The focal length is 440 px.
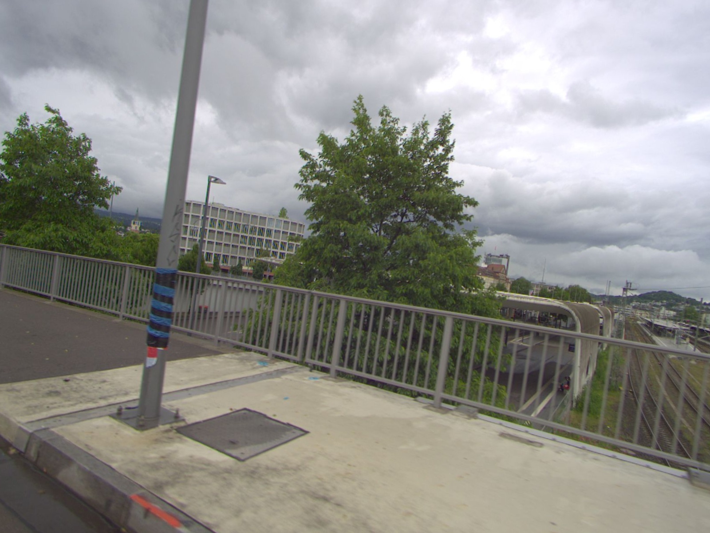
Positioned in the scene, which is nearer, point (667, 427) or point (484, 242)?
point (484, 242)

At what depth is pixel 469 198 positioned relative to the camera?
33.0 feet

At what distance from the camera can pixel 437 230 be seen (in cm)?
1065

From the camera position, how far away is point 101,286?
42.7ft

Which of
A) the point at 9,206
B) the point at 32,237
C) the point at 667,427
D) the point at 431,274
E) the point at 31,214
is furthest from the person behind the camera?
the point at 667,427

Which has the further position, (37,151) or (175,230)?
(37,151)

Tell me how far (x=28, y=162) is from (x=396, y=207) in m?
10.1

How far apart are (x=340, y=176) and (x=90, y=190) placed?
8.72m

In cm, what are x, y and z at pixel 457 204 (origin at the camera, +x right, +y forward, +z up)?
(238, 1013, 136)

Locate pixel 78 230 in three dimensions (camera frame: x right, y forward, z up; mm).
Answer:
(-8088, 12882, 1000)

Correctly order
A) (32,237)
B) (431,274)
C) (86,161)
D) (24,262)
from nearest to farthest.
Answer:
(431,274), (24,262), (32,237), (86,161)

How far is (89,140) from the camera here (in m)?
13.9

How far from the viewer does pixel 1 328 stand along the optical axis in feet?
20.2

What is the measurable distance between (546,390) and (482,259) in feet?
101

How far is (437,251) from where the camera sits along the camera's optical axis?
393 inches

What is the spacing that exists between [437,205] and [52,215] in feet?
36.1

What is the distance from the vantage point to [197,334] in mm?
6684

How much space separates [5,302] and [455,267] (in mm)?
8920

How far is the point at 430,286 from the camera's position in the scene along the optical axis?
962cm

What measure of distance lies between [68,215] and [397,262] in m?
9.79

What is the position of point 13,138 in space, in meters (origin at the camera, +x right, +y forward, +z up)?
(-9.28, 12.05, 3.34)

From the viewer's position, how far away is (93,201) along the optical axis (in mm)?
14236

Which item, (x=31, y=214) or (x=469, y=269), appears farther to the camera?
(x=31, y=214)
